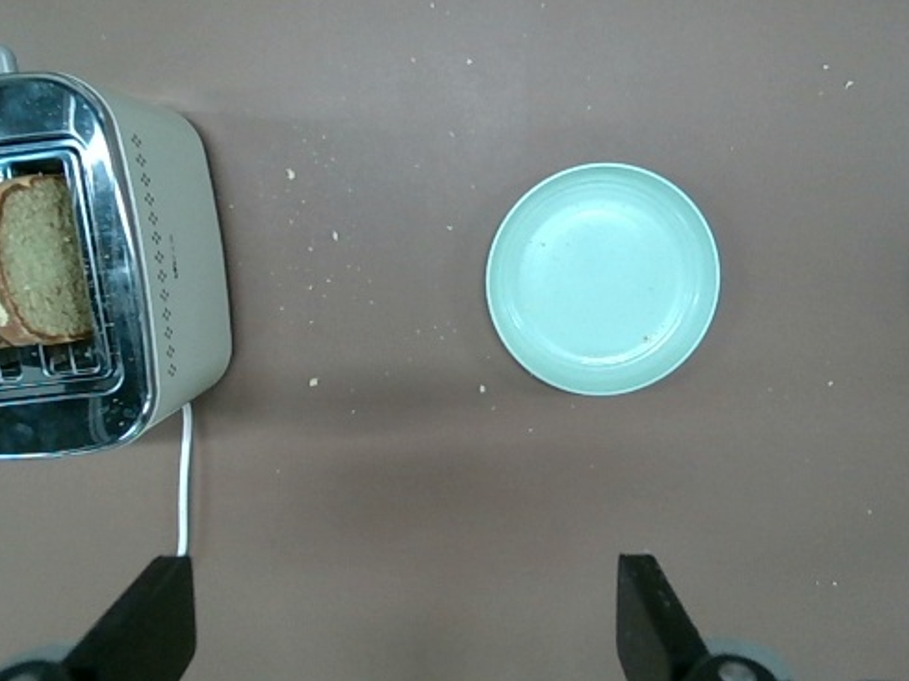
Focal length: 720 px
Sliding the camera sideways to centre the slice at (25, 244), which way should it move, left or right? left
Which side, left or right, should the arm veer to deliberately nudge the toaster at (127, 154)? left
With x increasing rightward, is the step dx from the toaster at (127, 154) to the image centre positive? yes
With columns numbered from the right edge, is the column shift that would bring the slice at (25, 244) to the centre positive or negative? negative
